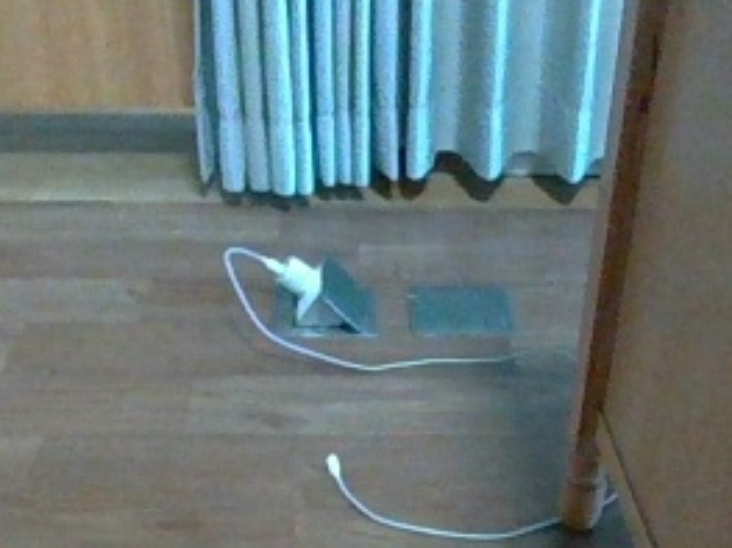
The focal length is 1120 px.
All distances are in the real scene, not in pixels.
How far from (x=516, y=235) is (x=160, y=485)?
698mm

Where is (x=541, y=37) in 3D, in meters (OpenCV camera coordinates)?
(0.243, -0.321, 1.578)

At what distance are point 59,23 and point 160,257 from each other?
14.45 inches

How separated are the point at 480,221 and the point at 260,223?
30.5 centimetres

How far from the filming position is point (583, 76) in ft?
5.177

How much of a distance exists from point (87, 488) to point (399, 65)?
786mm

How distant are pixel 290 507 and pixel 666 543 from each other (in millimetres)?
393

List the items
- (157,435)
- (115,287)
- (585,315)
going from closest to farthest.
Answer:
1. (585,315)
2. (157,435)
3. (115,287)

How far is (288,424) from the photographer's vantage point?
110.0 cm

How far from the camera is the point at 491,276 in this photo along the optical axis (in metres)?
1.411

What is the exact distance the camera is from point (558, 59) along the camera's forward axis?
1588 millimetres

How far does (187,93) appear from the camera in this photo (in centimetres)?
160.7

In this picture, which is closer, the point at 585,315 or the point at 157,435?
the point at 585,315

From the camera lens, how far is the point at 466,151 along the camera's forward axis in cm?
166.2

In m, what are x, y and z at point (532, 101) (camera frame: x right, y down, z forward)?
(0.240, -0.243, 1.628)

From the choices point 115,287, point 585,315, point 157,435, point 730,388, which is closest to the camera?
point 730,388

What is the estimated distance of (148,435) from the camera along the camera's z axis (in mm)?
1080

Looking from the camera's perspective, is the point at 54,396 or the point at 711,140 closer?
the point at 711,140

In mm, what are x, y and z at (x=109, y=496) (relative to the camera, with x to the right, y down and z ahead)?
(-231, 201, 994)

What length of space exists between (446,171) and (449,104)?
0.442 feet

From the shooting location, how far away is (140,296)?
4.398ft

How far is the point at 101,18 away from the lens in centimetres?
155.5

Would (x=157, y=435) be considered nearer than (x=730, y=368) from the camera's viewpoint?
No
